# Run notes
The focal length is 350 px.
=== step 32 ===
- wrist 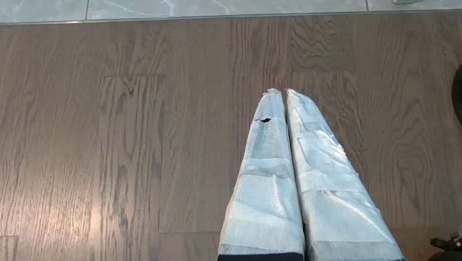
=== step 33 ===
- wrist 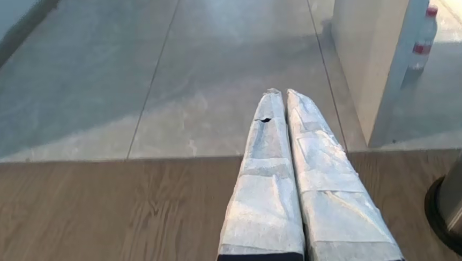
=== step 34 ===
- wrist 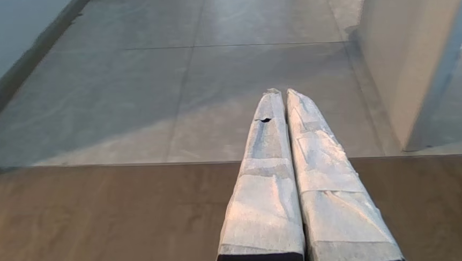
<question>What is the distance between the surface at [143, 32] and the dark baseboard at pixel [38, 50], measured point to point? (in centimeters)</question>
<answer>Best guess: 41.2 centimetres.</answer>
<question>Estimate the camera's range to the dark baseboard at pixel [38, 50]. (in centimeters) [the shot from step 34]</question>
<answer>Somewhere near 140.0 centimetres.</answer>
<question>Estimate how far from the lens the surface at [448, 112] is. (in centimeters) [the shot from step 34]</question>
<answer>Roughly 102.8 centimetres from the viewpoint.</answer>
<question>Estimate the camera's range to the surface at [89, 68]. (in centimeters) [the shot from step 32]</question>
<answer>72.7 centimetres or so.</answer>
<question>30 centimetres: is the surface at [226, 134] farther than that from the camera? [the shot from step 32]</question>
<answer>yes</answer>
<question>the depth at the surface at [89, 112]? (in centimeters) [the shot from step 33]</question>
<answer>112.5 centimetres from the camera.</answer>
